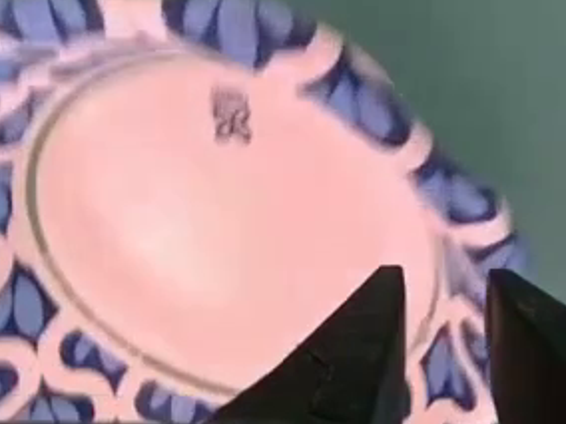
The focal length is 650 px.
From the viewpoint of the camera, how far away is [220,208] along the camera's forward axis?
189 mm

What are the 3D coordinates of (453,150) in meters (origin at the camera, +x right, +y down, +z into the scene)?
(0.048, -0.017, 0.176)

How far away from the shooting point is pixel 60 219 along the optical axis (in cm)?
19.9

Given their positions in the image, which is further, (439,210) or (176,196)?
(176,196)

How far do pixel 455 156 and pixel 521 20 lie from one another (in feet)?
0.140

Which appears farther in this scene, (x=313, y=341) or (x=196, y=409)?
(x=196, y=409)

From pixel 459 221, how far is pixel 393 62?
5.2 cm

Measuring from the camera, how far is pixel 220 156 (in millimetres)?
179

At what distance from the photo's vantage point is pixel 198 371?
0.718 feet

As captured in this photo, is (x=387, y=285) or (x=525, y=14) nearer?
(x=387, y=285)

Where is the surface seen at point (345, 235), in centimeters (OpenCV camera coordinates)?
(1.8, 0.7, 18.3)

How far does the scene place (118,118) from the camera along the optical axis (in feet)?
0.585

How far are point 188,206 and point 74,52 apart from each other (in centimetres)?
5.9

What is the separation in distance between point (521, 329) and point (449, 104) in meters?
0.096

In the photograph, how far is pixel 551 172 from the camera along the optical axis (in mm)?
172

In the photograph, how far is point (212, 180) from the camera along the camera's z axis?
18.4 cm

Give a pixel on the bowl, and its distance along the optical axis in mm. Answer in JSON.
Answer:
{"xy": [142, 223], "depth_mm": 199}

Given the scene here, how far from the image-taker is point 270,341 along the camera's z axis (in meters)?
0.213
